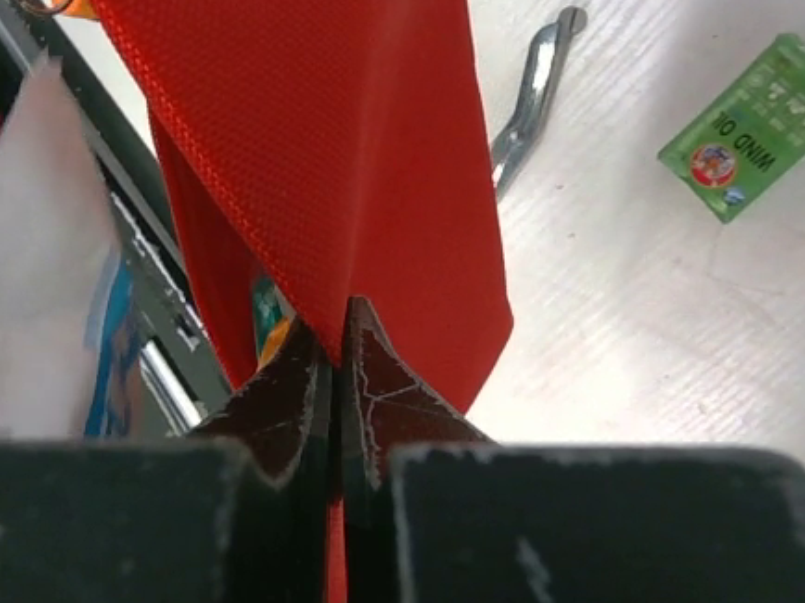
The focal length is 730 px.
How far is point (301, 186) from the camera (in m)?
0.102
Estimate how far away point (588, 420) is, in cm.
30.5
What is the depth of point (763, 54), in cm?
23.7
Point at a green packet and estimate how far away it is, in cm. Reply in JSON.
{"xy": [776, 114], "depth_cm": 23.4}
